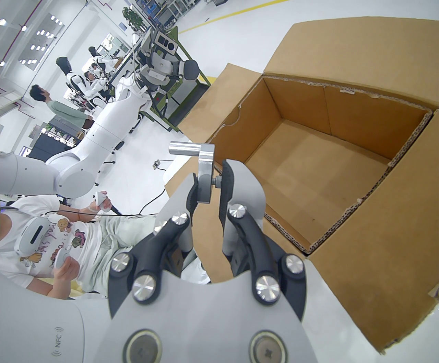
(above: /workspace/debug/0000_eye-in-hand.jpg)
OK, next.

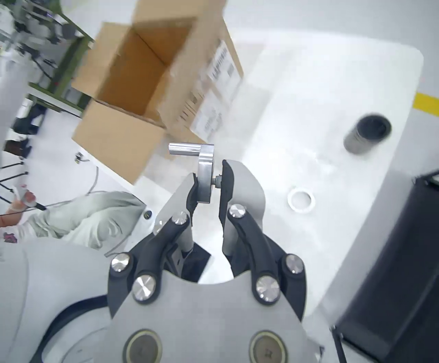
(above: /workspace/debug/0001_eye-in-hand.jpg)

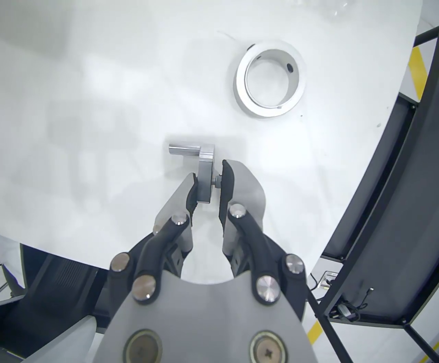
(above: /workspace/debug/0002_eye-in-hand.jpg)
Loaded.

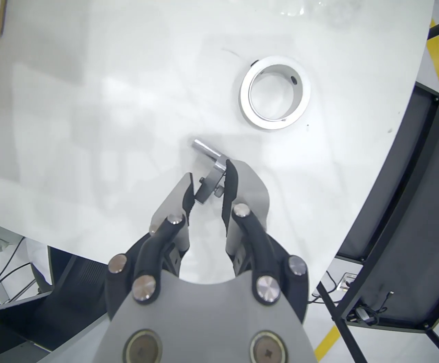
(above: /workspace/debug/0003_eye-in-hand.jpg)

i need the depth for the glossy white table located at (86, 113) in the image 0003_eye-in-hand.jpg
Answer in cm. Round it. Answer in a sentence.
That's 14 centimeters.
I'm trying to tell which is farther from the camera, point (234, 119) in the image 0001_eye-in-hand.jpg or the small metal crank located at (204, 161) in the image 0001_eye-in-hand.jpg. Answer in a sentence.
Point (234, 119) in the image 0001_eye-in-hand.jpg is more distant.
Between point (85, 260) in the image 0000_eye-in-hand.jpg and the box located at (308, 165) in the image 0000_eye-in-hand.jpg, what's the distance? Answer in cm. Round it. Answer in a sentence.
It comes to 97 centimeters.
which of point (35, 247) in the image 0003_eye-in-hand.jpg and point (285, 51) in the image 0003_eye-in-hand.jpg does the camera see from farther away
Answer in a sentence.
Point (35, 247) in the image 0003_eye-in-hand.jpg is farther.
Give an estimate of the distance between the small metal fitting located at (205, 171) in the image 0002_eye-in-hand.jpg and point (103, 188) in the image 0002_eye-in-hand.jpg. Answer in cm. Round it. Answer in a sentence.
My estimate is 9 centimeters.
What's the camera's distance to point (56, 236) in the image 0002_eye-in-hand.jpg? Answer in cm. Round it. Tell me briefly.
Looks like 16 centimeters.
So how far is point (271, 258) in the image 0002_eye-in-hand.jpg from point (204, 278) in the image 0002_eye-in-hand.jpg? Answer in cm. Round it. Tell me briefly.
Estimated: 13 centimeters.
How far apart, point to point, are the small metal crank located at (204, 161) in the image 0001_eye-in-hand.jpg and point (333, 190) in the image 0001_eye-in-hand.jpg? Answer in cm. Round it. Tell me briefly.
Straight line: 31 centimeters.
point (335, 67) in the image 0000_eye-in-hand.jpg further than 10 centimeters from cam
yes
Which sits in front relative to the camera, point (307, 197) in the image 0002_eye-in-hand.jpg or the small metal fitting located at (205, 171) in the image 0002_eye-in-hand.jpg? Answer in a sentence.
That's the small metal fitting located at (205, 171) in the image 0002_eye-in-hand.jpg.
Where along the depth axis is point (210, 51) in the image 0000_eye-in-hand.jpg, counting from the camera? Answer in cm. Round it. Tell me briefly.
Looks like 263 centimeters.
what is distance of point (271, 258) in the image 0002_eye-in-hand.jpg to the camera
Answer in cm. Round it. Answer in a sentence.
The camera is 7 centimeters from point (271, 258) in the image 0002_eye-in-hand.jpg.
